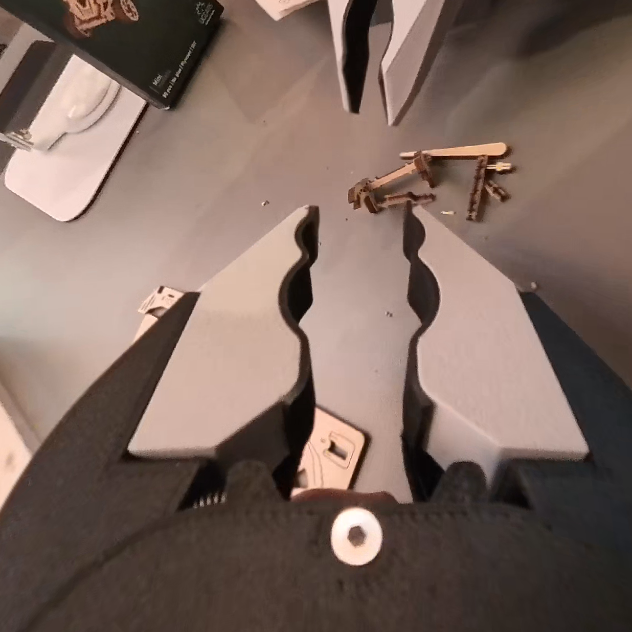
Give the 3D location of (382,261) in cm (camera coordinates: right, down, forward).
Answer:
(3.4, -3.0, 20.1)

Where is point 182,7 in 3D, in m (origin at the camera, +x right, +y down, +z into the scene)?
(-0.098, -0.231, 0.283)

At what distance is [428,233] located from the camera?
0.359 feet

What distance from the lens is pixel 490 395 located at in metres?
0.071

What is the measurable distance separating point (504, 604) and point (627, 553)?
19 mm

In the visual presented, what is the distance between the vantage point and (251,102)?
0.272 meters

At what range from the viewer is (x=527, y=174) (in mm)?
169

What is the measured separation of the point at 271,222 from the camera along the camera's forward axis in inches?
9.55

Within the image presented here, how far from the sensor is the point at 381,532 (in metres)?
0.054

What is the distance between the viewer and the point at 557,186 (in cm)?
16.2

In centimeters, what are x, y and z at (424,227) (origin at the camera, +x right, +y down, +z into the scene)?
(3.1, -2.6, 11.2)

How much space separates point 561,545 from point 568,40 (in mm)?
217

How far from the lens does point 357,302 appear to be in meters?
0.204

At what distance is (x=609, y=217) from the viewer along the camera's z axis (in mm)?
150
